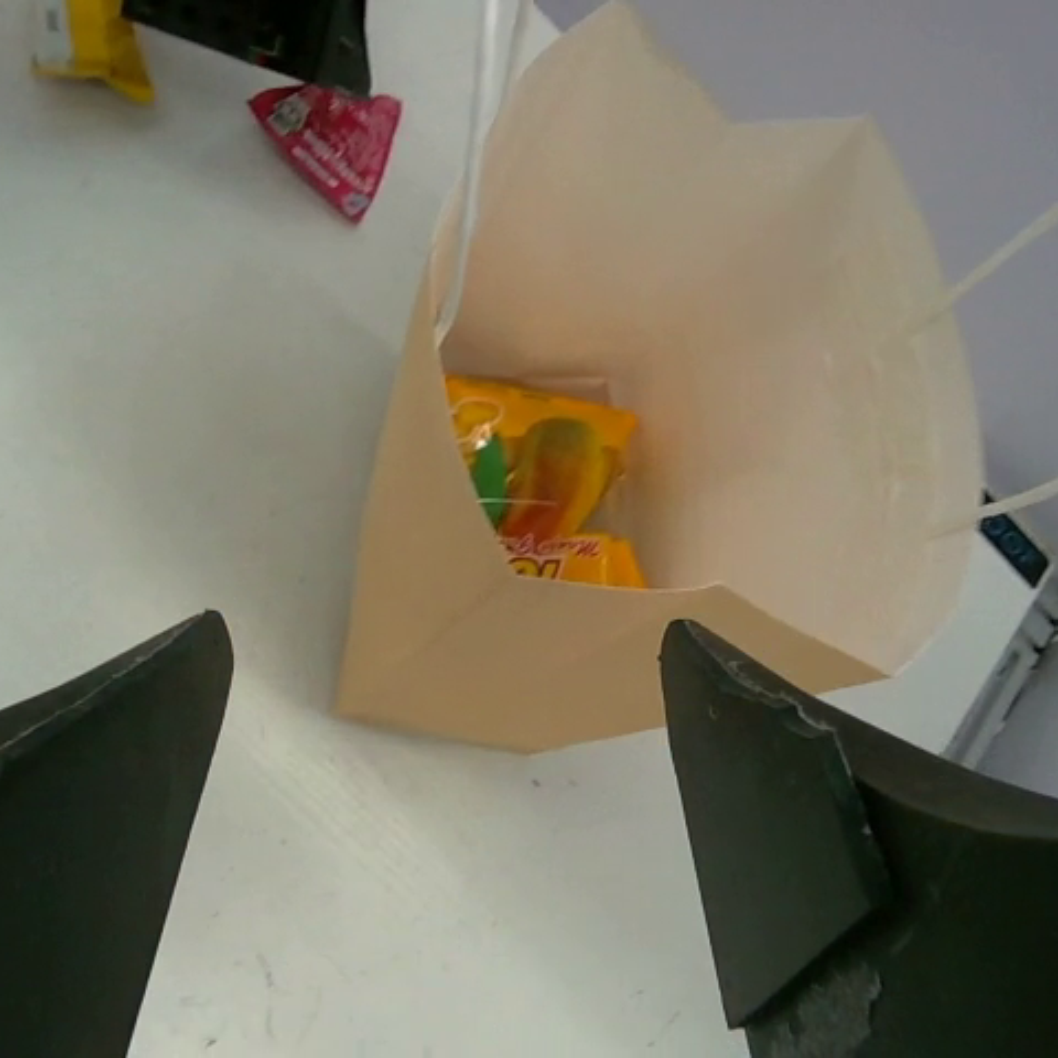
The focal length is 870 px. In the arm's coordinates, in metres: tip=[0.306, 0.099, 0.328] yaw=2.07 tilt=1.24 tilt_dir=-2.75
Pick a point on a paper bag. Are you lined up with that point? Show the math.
Paper bag: at (717, 270)
Where the gripper would land if it went straight down: (279, 769)
Error right in the picture ≈ 0.144 m
Error up in the picture ≈ 0.191 m
Picture right, in the arm's axes = (cos(yaw), sin(yaw)) = (cos(2.07), sin(2.07)) = (-0.479, 0.878)
Picture up, in the arm's axes = (-sin(yaw), cos(yaw)) = (-0.878, -0.479)
Move = error right * picture right + error up * picture up = 0.144 * (-0.479, 0.878) + 0.191 * (-0.878, -0.479) = (-0.237, 0.035) m
Target = tip + move = (0.306, 0.099) + (-0.237, 0.035) = (0.069, 0.134) m
Distance to move = sqrt((-0.237)^2 + 0.035^2) = 0.240 m
Lined up (within 0.02 m)? 0.240 >= 0.02, so no
